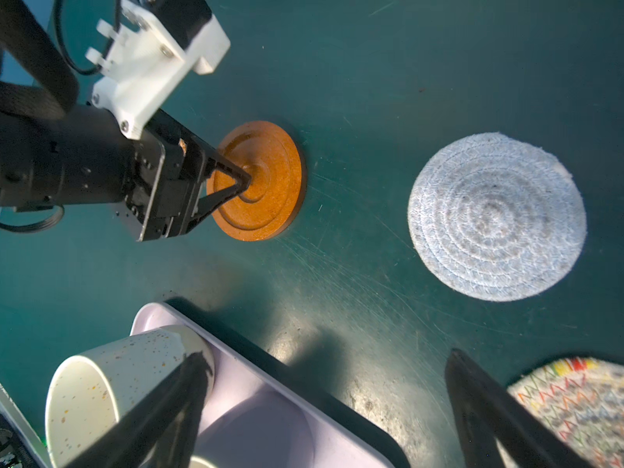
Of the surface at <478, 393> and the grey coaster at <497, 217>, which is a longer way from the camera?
grey coaster at <497, 217>
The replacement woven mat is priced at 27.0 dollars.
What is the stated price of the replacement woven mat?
27.0 dollars
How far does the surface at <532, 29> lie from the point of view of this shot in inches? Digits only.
6.7
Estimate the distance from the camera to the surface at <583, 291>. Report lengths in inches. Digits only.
6.4
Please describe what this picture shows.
A black robotic gripper with a white mount reaches an orange-brown disc on a dark green surface, with round woven mats to the right and a pale tray beside a speckled white cup below.
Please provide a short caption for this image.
Robotic gripper at work on a green tabletop
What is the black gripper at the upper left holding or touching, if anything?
A round, orange-brown lid-like disc
